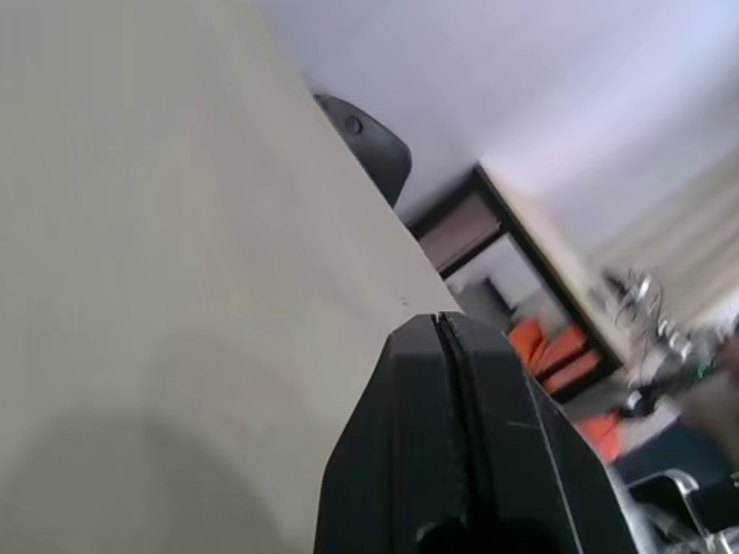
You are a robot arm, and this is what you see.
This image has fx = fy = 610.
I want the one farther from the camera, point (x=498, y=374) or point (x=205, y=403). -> Point (x=205, y=403).
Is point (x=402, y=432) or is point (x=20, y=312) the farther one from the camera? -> Point (x=20, y=312).
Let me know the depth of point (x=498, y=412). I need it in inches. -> 2.6 inches.
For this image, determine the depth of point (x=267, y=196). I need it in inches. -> 17.0 inches.
